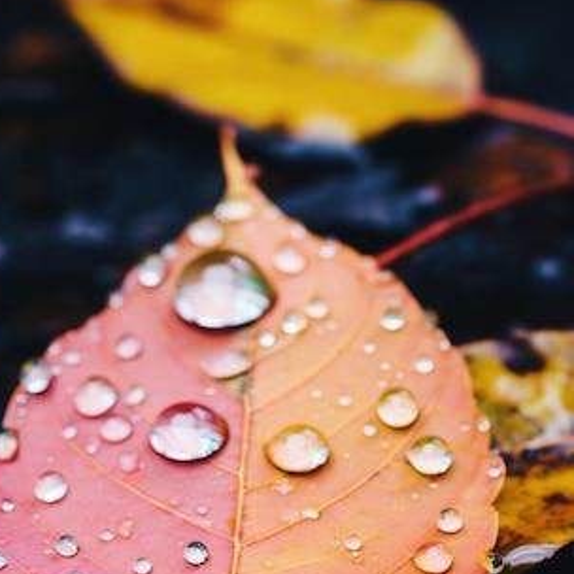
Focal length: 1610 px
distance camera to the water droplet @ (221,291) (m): 0.121
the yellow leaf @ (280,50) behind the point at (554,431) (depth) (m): 0.037
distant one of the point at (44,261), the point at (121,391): point at (44,261)
